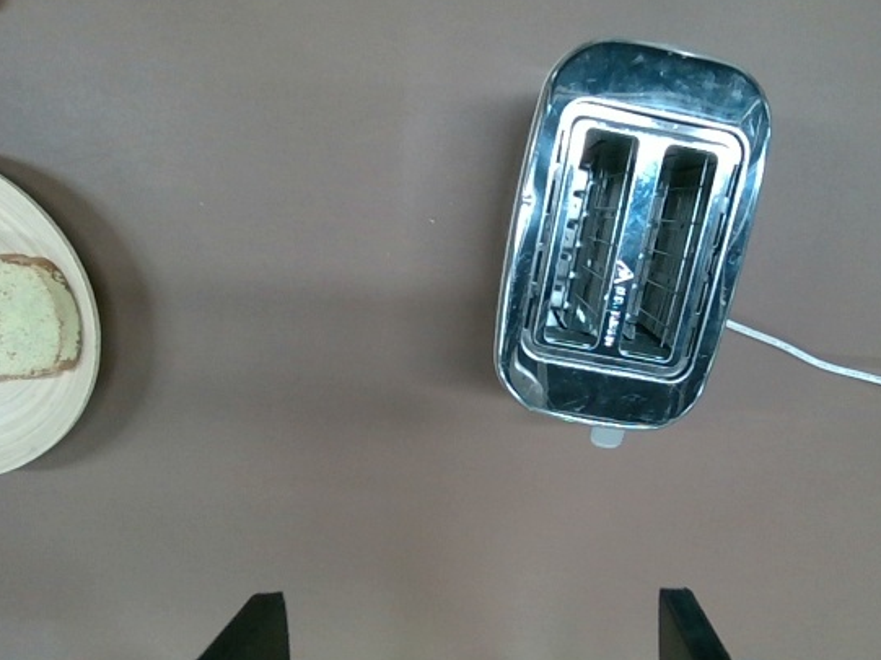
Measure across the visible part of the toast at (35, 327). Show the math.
True span ~ 10.8 cm
Opposite edges: (35, 258), (35, 377)
Apparent span = 377 - 258 = 119 px
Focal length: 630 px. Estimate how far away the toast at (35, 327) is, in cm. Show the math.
Depth = focal length * true span / apparent span = 630 * 10.8 / 119 = 57.2 cm
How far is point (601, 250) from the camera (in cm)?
45.9
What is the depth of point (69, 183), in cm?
56.6
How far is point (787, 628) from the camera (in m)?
0.700
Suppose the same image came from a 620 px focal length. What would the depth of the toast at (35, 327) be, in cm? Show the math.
Depth = focal length * true span / apparent span = 620 * 10.8 / 119 = 56.3 cm
